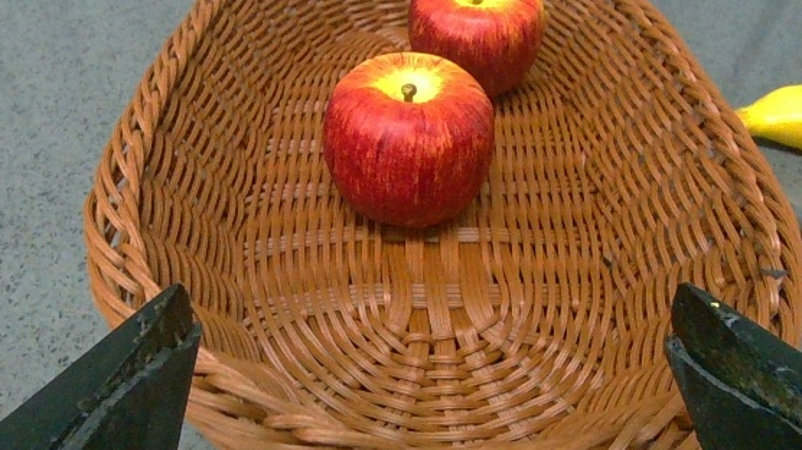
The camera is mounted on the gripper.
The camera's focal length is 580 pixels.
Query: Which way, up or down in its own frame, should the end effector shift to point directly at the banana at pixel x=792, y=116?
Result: down
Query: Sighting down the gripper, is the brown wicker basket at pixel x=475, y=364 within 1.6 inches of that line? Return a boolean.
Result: false
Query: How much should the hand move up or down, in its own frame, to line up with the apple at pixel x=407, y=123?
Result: 0.02 meters down
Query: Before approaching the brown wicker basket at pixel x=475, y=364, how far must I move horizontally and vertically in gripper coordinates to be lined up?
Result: 0.03 meters to the right, then 0.09 meters down
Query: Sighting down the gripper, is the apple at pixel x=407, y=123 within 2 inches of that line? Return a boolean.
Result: true
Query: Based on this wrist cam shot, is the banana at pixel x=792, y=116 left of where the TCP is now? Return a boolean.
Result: false
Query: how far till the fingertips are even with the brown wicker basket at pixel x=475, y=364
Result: approx. 0.07 meters
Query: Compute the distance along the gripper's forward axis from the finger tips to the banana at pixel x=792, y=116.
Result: approx. 0.20 meters
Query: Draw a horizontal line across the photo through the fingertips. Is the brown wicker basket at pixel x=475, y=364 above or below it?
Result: below
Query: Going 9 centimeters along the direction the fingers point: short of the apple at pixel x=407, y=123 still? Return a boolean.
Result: true
